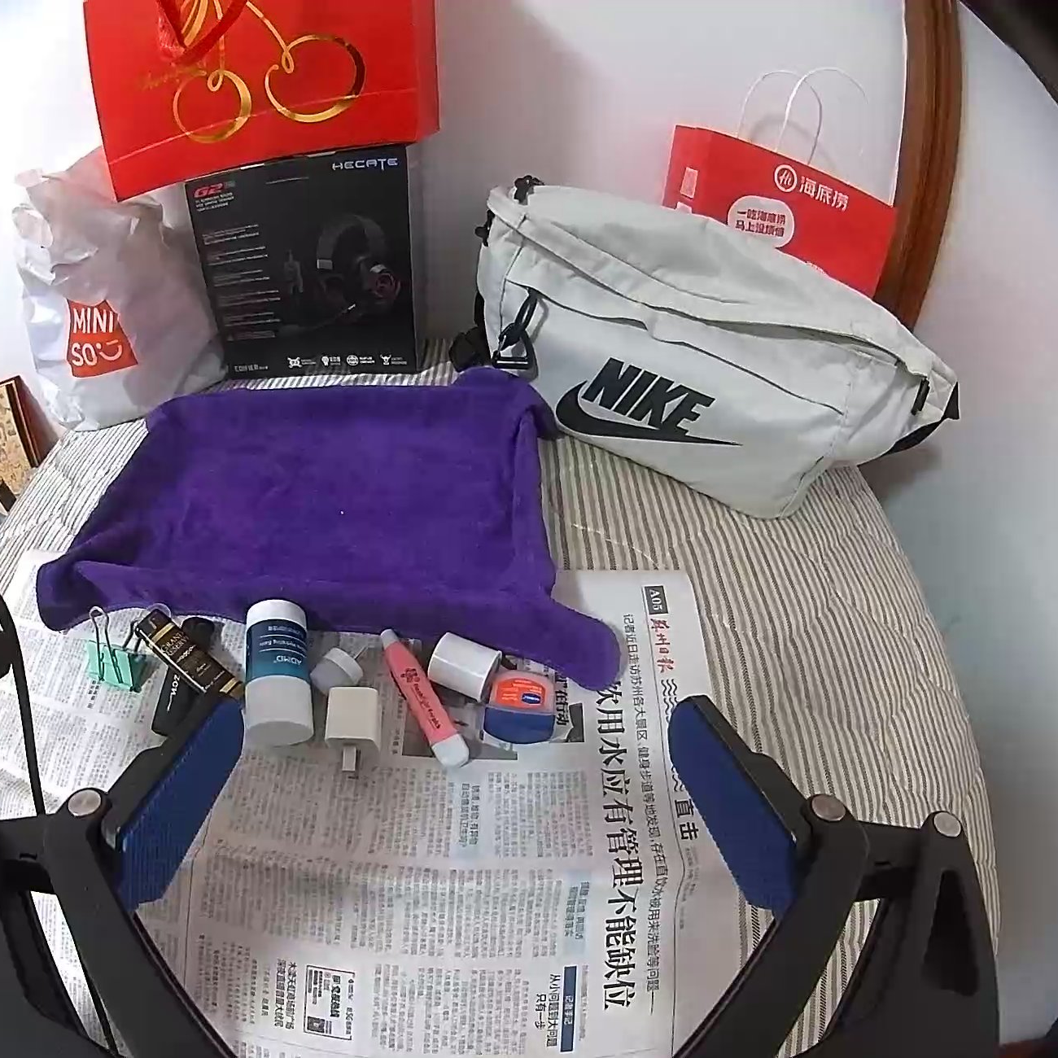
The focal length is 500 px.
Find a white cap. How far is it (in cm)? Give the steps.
Location: (461, 662)
Opposite edges: (433, 652), (491, 677)
Apparent span = √((491 - 433)² + (677 - 652)²) = 63 px
Real span ≈ 3.2 cm
Distance from the camera = focal length · real span / apparent span = 500 · 3.2 / 63 = 25.4 cm
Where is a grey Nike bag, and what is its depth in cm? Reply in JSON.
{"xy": [679, 343], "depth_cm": 30.2}
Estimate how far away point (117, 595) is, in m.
0.29
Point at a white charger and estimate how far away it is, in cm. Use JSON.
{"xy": [353, 725], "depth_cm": 22.8}
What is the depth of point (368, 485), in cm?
36.5
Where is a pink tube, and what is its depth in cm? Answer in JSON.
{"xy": [448, 744], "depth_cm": 23.5}
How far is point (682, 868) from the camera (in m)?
0.19
